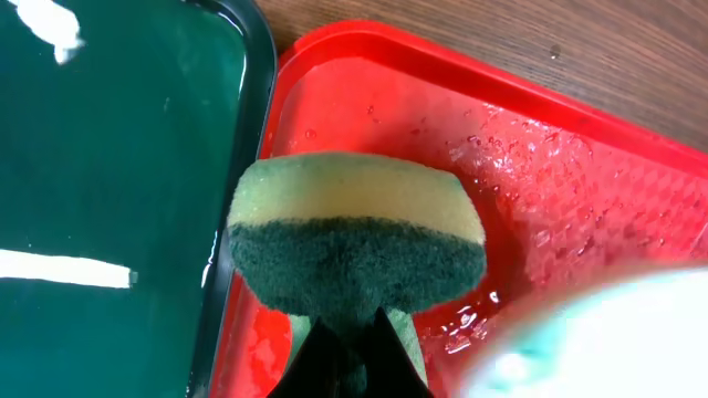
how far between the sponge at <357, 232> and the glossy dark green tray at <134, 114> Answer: The distance is about 0.123 metres.
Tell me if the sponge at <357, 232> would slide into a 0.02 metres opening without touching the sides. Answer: No.
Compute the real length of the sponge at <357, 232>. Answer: Roughly 0.063 metres at its longest.
